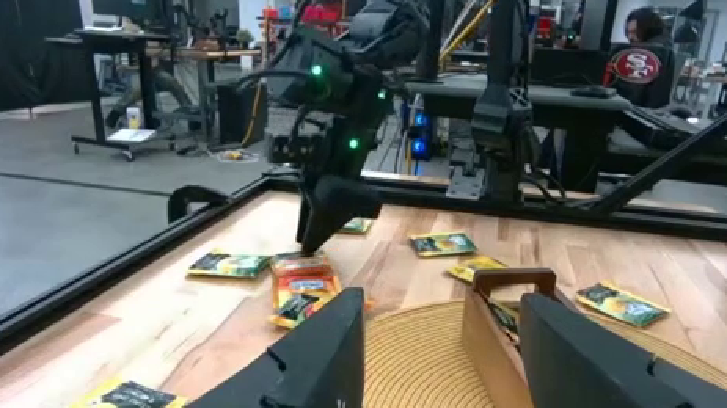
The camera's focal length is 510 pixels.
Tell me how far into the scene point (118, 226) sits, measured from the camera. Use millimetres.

The depth is 2433mm.

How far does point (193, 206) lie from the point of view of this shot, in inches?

Its depth is about 31.1in.

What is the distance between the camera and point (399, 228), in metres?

That's 0.630m.

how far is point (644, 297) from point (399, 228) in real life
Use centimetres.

Close to 28.5cm.

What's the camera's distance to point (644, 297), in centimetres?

Estimated at 49.0cm.

